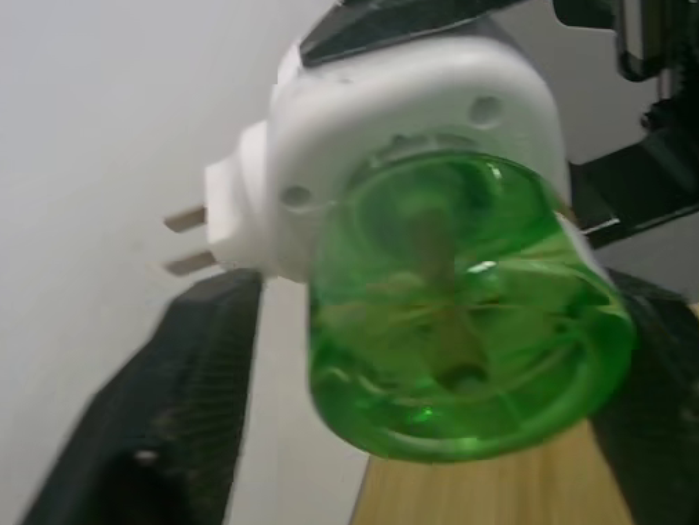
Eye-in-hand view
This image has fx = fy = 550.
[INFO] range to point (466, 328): 2.7 inches.
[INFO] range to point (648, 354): 2.6 inches.
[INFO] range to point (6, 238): 7.7 inches.
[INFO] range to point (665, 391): 2.5 inches.
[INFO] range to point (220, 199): 4.2 inches.
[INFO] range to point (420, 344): 2.7 inches.
